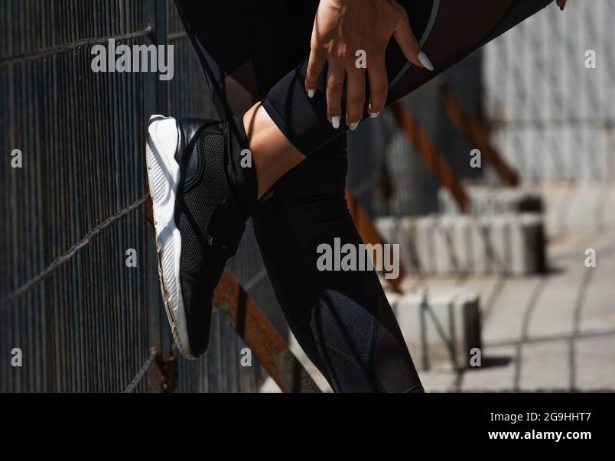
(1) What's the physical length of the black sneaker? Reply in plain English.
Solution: Physically, the black sneaker is about 0.8 feet in length.
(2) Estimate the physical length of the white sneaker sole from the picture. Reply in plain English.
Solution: The actual length of the white sneaker sole is close to 0.8 feet.
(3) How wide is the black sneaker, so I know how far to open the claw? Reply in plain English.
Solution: To fit around the black sneaker, the fingers should spread 0.3 feet.
